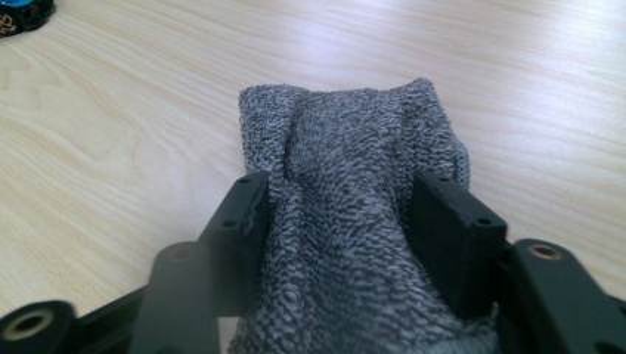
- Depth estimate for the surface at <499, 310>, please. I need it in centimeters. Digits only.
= 7.1
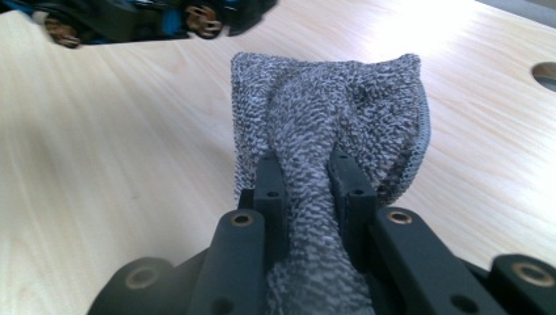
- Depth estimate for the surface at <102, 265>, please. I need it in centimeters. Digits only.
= 18.3
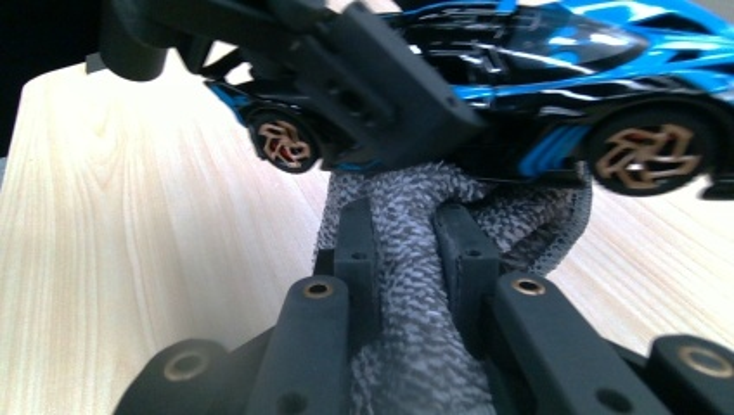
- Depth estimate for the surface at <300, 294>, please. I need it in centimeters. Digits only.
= 6.9
